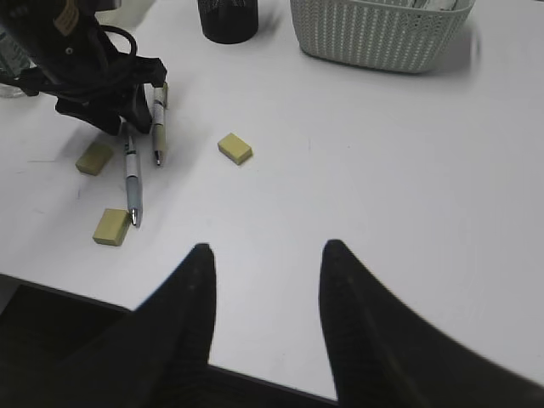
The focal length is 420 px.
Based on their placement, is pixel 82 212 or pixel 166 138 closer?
pixel 82 212

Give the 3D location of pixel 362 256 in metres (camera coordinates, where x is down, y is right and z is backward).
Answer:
(0.057, 0.075, -0.353)

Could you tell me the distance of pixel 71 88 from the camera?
330 mm

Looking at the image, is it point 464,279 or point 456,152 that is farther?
point 456,152

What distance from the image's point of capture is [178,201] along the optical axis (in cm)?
39.2

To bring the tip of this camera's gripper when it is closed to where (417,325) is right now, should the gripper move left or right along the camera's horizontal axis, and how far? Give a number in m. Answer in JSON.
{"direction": "right", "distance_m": 0.028}

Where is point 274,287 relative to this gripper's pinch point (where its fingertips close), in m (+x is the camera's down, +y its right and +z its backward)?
(0.055, 0.001, -0.218)

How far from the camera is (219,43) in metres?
0.531

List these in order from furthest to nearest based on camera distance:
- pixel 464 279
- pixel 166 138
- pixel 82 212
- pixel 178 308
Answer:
pixel 166 138, pixel 82 212, pixel 464 279, pixel 178 308

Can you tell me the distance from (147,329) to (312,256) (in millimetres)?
286

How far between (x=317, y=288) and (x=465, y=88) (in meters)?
0.293

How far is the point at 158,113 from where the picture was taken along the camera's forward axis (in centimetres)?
45.4

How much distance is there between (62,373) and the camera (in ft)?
0.206

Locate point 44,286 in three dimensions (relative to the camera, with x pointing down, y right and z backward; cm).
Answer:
(8.1, -19.0, -34.9)

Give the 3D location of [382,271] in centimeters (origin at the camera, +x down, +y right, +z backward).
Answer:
(6.8, 8.9, -34.5)

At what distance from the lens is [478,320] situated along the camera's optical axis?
0.320 meters

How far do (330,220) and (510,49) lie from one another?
333 mm

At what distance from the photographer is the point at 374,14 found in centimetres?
42.4

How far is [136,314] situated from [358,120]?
0.395 metres

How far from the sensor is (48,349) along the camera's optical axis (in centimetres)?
103.3

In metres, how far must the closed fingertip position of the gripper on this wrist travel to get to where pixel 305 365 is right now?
0.212

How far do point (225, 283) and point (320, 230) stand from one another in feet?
0.309

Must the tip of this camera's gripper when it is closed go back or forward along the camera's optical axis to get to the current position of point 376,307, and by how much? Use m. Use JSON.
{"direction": "back", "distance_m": 0.037}

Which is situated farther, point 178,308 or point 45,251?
point 45,251

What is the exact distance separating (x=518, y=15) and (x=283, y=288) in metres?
0.482

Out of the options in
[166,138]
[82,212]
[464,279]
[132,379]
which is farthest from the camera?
[166,138]

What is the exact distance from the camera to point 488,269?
0.344m
